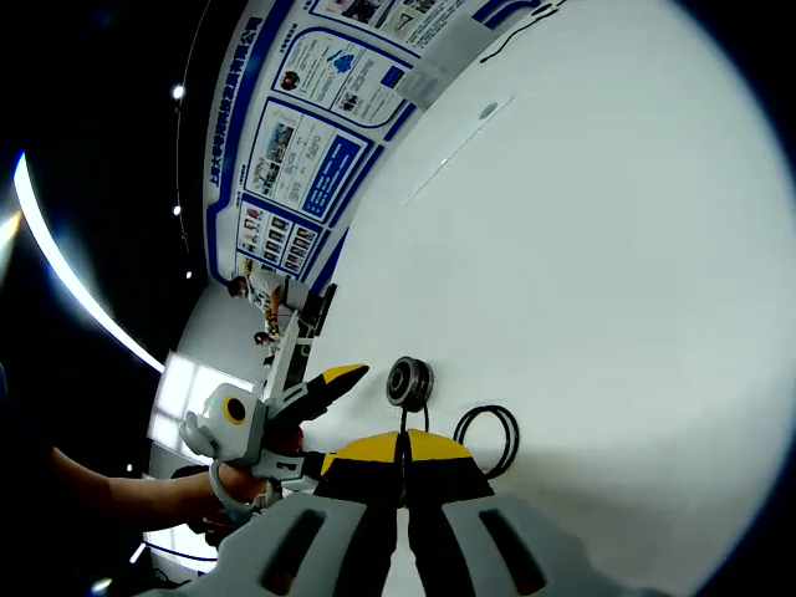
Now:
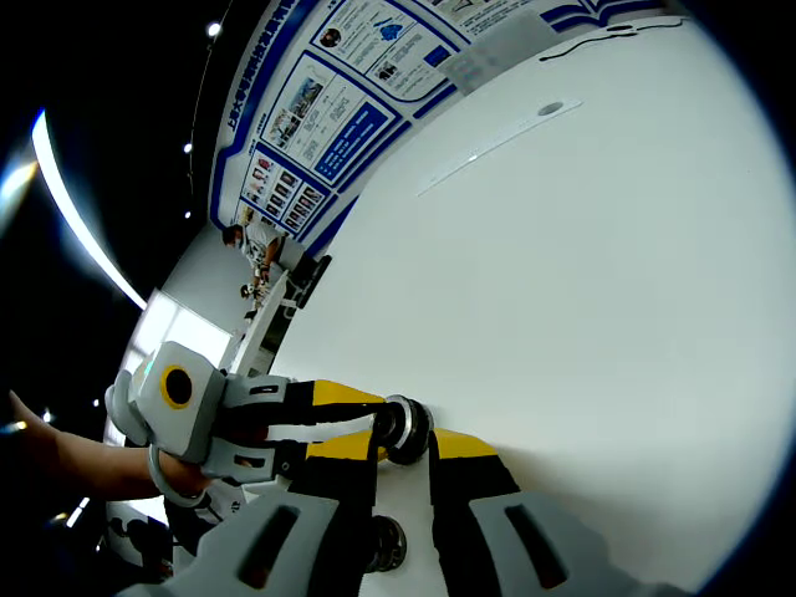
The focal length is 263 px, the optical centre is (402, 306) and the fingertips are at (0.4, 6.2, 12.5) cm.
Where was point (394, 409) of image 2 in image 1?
[401, 367]
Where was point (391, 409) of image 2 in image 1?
[398, 367]
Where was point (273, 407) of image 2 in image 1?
[301, 402]
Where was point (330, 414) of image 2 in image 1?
[340, 386]
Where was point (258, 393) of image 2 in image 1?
[289, 398]
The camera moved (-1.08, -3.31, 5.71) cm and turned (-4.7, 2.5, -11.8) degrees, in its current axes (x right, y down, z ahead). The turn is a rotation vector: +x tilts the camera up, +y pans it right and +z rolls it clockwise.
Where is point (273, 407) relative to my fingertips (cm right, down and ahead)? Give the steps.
Same point in image 1: (301, 402)
Lens distortion: too large to triangulate
Depth: about 15.2 cm
Right of the camera: about -8.7 cm
Down from the camera: about 6.7 cm
From the fingertips = (right, down, depth) - fingertips = (-8.7, 6.7, 15.2) - (0.4, 6.2, 12.5) = (-9.1, 0.5, 2.7) cm
Between the fingers? no
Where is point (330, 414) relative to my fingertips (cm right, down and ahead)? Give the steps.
Same point in image 1: (340, 386)
Lens distortion: too large to triangulate
Depth: about 15.2 cm
Right of the camera: about -4.6 cm
Down from the camera: about 6.8 cm
From the fingertips = (right, down, depth) - fingertips = (-4.6, 6.8, 15.2) - (0.4, 6.2, 12.5) = (-5.0, 0.6, 2.7) cm
Between the fingers? no
